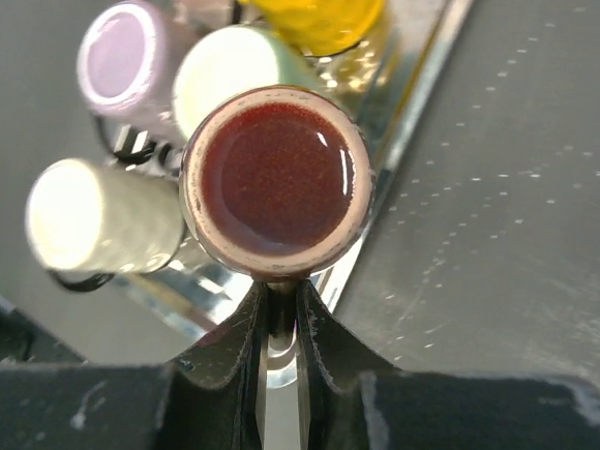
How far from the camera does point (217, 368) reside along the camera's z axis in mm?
72

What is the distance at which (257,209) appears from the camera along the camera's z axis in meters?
0.09

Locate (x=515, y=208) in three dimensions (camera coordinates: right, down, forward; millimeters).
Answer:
(133, -10, 250)

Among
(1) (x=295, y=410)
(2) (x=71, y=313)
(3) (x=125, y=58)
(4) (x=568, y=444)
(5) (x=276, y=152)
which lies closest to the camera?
(4) (x=568, y=444)

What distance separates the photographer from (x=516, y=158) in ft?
0.82

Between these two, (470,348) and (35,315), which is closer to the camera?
(470,348)

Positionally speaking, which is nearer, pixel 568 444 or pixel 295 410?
pixel 568 444

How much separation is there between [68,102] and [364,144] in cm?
43.8

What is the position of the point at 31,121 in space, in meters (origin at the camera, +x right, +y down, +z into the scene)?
(-0.304, -0.117, 0.452)

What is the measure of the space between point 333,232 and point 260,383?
3.8 cm

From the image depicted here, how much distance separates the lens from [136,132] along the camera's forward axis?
378 mm

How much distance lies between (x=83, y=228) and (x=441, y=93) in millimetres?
263

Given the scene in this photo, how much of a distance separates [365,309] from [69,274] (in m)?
0.31

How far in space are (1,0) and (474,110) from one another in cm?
56.6

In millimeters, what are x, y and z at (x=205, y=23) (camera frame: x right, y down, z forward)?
(-82, -173, 349)

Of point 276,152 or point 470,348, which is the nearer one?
point 276,152

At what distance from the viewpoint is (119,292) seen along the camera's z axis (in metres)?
0.38

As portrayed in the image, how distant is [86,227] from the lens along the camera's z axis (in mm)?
280

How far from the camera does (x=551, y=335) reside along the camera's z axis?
23.7cm

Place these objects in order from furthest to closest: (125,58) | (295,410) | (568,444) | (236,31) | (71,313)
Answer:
1. (71,313)
2. (295,410)
3. (125,58)
4. (236,31)
5. (568,444)

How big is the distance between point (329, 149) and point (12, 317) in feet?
1.59

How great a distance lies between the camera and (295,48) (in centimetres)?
31.1

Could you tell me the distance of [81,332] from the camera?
39.7 cm
